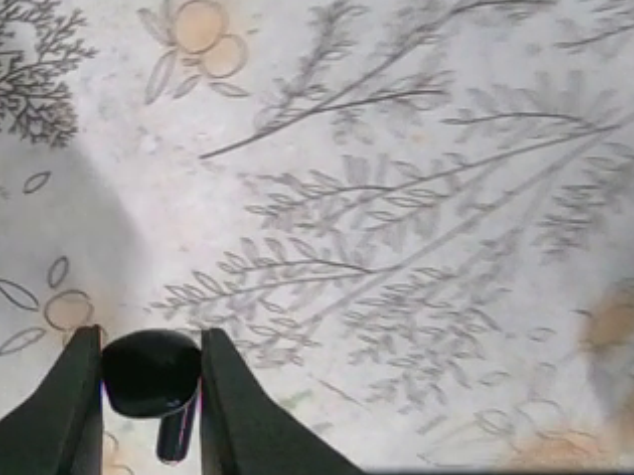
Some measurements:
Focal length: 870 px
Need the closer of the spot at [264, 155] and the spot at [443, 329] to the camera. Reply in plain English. Comparing the spot at [264, 155] with the spot at [443, 329], the nearer to the camera is the spot at [264, 155].
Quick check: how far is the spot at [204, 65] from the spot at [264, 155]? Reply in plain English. Measured point to point, the spot at [204, 65] and the spot at [264, 155] are 0.023 m apart.
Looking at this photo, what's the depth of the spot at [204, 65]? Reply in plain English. Seen from the camera, the spot at [204, 65] lies at a depth of 0.158 m.
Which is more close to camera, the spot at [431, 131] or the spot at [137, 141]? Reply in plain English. Comparing how far the spot at [431, 131] and the spot at [137, 141] are from the camera, the nearer is the spot at [137, 141].
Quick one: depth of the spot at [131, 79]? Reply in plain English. The camera depth at the spot at [131, 79] is 0.154 m.
